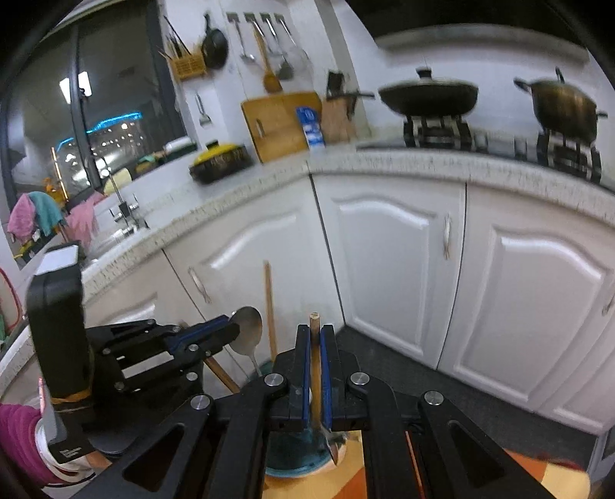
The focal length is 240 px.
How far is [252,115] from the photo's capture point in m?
0.744

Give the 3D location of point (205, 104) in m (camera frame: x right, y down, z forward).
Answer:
(-0.481, -0.777, 0.807)

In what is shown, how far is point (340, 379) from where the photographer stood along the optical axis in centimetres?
8.0

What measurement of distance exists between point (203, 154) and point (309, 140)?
433 millimetres

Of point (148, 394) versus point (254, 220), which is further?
point (254, 220)

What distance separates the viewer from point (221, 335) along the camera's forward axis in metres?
0.175

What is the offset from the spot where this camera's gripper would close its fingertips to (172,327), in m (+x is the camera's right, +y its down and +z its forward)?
(-0.116, 0.009, 0.042)

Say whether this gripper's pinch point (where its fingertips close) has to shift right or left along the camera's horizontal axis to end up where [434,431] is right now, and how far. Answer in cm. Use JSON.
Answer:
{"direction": "right", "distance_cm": 3.4}

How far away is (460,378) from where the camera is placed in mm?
638

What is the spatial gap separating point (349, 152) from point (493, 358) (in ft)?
2.293

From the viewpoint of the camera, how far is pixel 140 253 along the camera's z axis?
405 mm

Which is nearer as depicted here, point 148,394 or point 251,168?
point 148,394

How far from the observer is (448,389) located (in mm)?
666

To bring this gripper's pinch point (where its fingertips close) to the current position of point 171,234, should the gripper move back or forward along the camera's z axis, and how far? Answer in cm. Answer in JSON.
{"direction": "forward", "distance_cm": 31.3}

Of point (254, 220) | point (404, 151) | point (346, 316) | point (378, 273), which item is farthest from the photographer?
point (346, 316)

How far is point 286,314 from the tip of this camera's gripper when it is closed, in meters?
0.667

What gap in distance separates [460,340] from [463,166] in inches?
19.27

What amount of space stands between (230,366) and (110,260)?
1.564ft

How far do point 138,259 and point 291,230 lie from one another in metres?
0.435

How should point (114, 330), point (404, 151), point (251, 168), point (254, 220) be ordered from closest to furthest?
point (114, 330) → point (404, 151) → point (254, 220) → point (251, 168)

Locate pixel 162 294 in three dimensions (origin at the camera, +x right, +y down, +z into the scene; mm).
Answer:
(-347, 50, 481)

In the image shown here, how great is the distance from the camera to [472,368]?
58.3 centimetres

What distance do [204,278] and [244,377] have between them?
387 millimetres

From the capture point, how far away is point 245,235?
1.941 feet

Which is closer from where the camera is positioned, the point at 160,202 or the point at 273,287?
the point at 273,287

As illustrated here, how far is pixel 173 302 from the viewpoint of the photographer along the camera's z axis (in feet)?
1.655

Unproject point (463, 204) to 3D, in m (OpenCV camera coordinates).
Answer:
(0.309, -0.138, 0.391)
